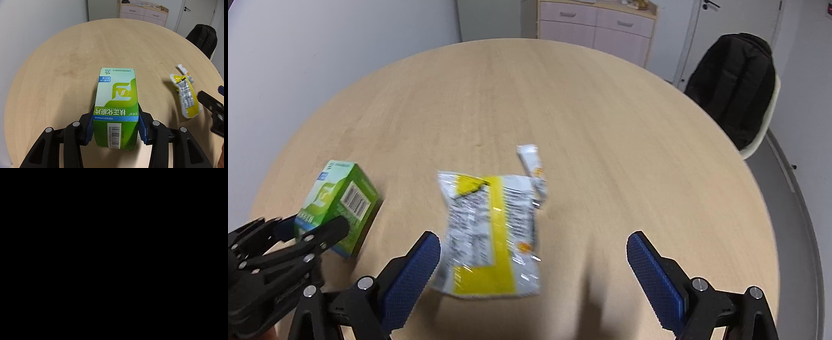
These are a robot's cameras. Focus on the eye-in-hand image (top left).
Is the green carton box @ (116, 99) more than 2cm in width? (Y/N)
Y.
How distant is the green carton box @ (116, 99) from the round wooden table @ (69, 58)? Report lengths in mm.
203mm.
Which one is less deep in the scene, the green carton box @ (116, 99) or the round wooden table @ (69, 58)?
The green carton box.
